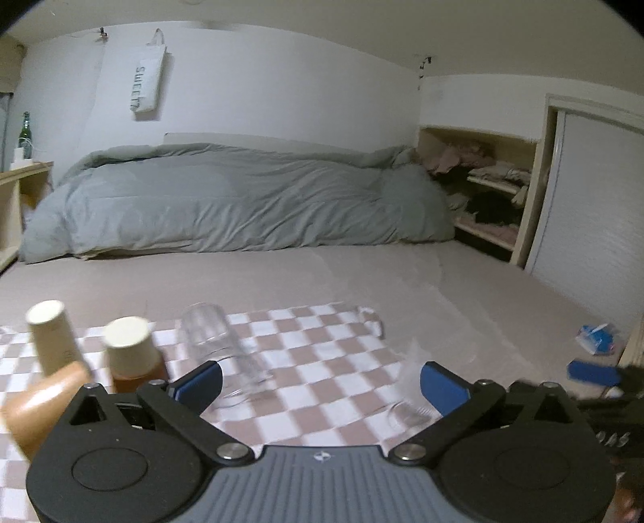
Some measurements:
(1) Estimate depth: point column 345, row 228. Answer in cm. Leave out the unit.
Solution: 116.0
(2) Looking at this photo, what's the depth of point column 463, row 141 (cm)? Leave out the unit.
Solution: 147.7
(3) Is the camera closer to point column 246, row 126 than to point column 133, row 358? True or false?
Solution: False.
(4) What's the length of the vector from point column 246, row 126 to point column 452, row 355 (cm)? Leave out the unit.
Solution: 122.5
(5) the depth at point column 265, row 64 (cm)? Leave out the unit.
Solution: 105.7
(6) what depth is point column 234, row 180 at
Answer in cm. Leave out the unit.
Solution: 103.2
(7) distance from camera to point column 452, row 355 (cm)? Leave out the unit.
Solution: 59.3
